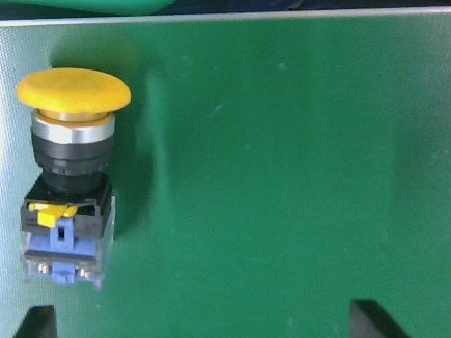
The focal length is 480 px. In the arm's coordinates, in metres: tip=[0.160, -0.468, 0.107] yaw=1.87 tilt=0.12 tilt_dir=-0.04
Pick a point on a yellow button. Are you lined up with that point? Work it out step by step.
Yellow button: at (71, 175)
Going straight down, the gripper lands at: (196, 253)
Gap right in the picture ≈ -0.043 m
Gap up in the picture ≈ 0.044 m
Picture right, in the arm's axes = (cos(yaw), sin(yaw)) = (cos(1.87), sin(1.87)) = (-0.295, 0.956)
Picture up, in the arm's axes = (-sin(yaw), cos(yaw)) = (-0.956, -0.295)
Move = gap right × picture right + gap up × picture up = -0.043 × (-0.295, 0.956) + 0.044 × (-0.956, -0.295) = (-0.029, -0.054) m
New position = tip + move = (0.160, -0.468) + (-0.029, -0.054) = (0.131, -0.522) m
Length of the move = √((-0.029)² + (-0.054)²) = 0.061 m
Lined up (within 0.02 m)? 0.061 ≥ 0.02, so no
